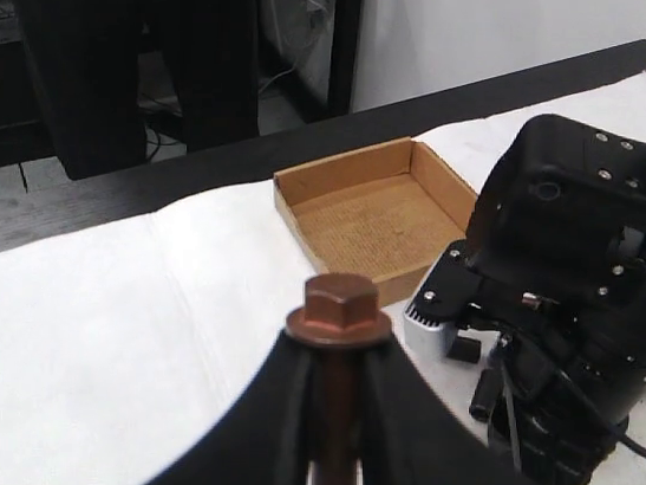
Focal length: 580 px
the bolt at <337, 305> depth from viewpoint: 10.5 centimetres
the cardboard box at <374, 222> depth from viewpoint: 54.9 centimetres
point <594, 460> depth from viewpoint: 29.2 centimetres
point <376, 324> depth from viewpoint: 11.0 centimetres
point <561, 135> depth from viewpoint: 25.0 centimetres
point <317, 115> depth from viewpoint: 190.4 centimetres
